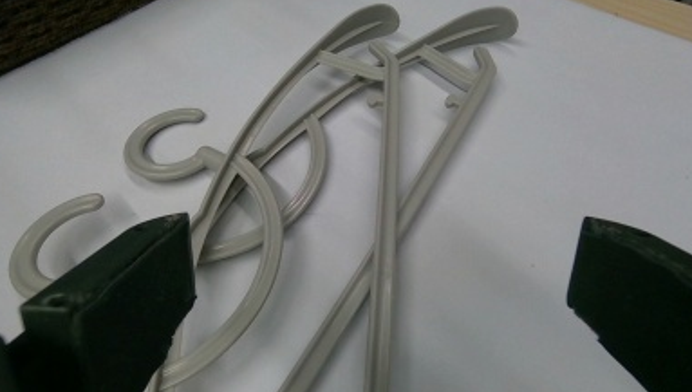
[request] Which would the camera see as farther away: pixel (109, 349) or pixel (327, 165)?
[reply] Pixel (327, 165).
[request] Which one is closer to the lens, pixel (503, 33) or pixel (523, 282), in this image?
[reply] Pixel (523, 282).
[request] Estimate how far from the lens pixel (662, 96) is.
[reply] 27.0 cm.
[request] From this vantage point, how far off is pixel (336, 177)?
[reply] 23.7 cm.
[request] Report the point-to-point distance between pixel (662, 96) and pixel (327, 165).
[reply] 23.4 cm.
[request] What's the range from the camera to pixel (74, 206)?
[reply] 21.4 cm.
